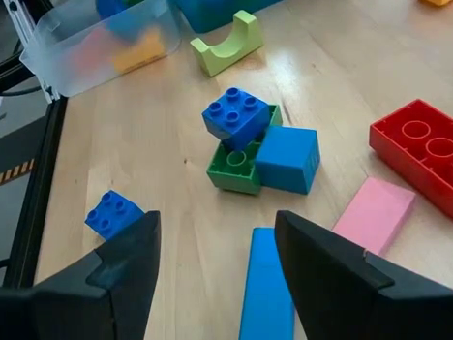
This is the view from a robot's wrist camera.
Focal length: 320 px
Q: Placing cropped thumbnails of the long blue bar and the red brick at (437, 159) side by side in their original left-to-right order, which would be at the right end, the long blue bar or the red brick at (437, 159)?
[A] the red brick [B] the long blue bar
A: A
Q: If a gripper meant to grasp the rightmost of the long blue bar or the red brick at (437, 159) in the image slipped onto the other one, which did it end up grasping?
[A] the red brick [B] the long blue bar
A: B
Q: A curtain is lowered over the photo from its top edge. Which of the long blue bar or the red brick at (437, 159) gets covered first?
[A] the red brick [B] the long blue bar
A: A
